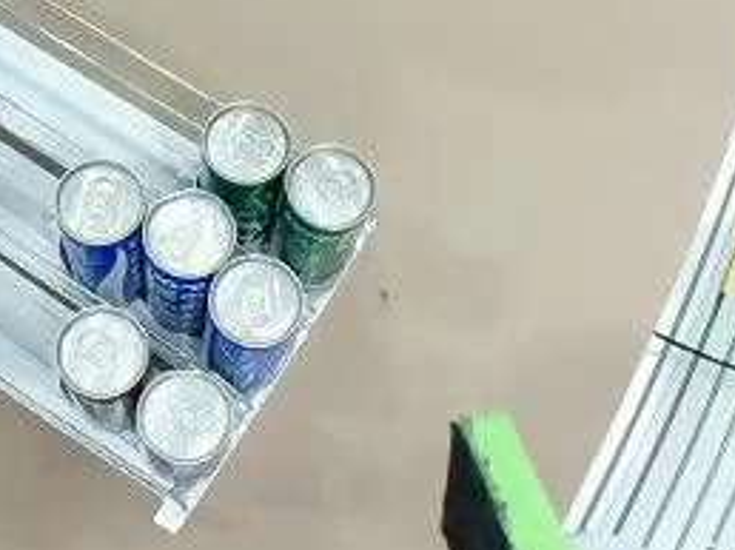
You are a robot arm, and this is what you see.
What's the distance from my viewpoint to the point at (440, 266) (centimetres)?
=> 73
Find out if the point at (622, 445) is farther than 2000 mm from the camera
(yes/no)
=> No.
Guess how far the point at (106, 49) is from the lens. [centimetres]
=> 73
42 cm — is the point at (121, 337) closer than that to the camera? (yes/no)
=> No.
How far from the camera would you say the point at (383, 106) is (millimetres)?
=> 756
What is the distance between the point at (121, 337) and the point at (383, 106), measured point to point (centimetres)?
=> 30
